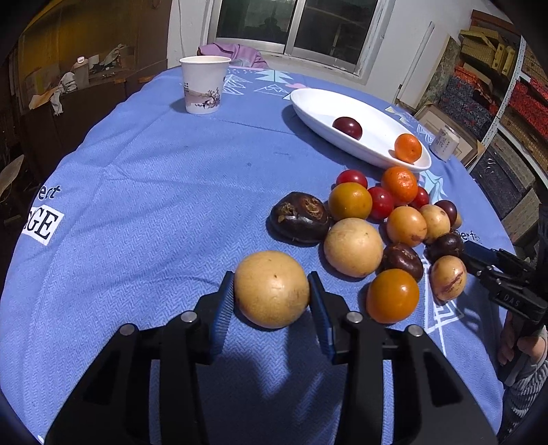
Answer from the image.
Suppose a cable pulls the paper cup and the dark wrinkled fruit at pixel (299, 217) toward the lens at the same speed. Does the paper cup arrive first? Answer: no
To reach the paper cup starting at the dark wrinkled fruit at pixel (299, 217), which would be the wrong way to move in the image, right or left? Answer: right
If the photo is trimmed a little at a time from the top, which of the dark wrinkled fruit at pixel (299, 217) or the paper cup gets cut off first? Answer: the paper cup
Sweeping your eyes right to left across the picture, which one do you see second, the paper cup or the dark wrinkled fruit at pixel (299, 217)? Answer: the paper cup
